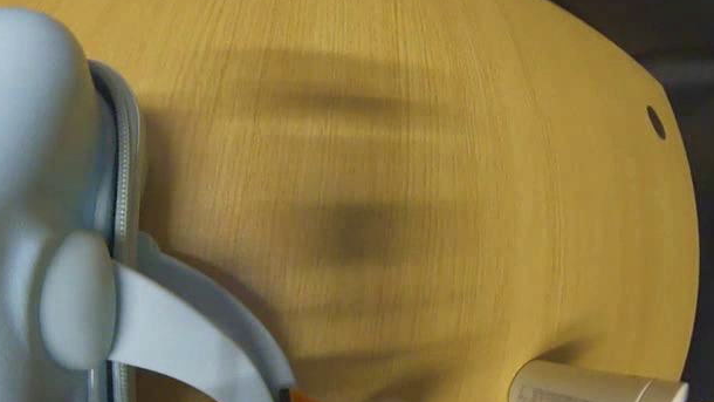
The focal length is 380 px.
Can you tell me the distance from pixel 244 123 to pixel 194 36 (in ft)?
0.26

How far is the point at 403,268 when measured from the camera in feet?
0.67

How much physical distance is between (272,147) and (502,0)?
0.32m

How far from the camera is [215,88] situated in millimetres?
191

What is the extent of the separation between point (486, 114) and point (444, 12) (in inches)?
4.35

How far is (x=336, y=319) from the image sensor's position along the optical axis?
0.600 feet

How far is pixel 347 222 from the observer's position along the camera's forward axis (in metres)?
0.20

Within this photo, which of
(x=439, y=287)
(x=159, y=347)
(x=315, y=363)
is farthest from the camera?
(x=439, y=287)

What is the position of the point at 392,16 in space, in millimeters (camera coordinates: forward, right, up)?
(253, 35, 157)

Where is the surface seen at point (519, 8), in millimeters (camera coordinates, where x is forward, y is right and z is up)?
(325, 186, 234)

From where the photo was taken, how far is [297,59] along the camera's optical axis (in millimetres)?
214

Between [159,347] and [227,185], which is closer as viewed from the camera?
[159,347]

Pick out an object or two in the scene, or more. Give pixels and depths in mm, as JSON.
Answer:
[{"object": "wooden table", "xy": [412, 110], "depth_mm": 232}]

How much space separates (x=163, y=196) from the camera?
0.17 m

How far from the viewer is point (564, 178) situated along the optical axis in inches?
10.83

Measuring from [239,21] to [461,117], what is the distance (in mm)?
162

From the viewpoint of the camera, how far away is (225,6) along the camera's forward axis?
211mm

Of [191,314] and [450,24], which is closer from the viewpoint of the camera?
[191,314]
